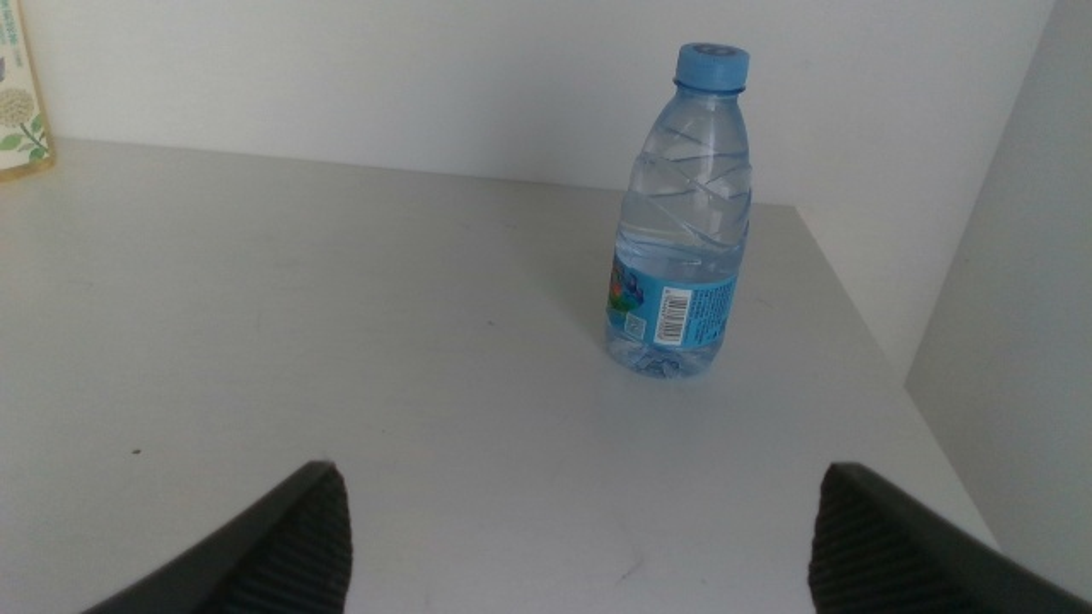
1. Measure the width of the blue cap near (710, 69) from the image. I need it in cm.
2.2
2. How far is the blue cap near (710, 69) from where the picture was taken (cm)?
34.4
